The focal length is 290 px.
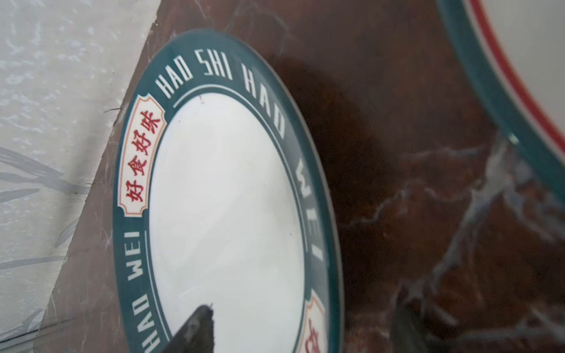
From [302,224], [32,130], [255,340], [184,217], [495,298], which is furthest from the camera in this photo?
[32,130]

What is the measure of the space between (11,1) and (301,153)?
0.875 ft

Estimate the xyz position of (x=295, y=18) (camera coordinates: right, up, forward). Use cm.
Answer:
(0.6, 6.5, 12.4)

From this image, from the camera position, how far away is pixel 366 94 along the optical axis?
10.3cm

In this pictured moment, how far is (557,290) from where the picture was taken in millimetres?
69

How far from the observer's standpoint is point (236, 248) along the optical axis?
15.2 centimetres

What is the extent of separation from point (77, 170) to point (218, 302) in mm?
326

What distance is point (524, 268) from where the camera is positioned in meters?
0.074

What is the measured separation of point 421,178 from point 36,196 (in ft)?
1.571

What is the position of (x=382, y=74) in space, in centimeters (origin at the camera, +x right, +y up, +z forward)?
(3.5, 3.3, 9.8)

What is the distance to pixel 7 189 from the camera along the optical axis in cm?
37.2

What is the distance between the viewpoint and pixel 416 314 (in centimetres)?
9.5

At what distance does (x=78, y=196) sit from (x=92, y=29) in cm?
25.7

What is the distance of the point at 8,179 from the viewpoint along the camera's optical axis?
1.183 feet

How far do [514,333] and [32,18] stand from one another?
33.8cm

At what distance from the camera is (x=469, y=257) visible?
0.083m

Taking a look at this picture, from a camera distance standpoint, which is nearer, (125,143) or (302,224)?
(302,224)

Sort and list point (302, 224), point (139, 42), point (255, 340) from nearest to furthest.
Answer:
point (302, 224)
point (255, 340)
point (139, 42)

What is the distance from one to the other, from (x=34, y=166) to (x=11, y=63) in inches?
5.58

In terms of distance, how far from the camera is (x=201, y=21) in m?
0.180

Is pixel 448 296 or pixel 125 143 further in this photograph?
pixel 125 143

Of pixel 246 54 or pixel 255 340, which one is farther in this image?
pixel 255 340

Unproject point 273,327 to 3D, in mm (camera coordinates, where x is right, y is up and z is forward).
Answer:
(-3, -61, 134)
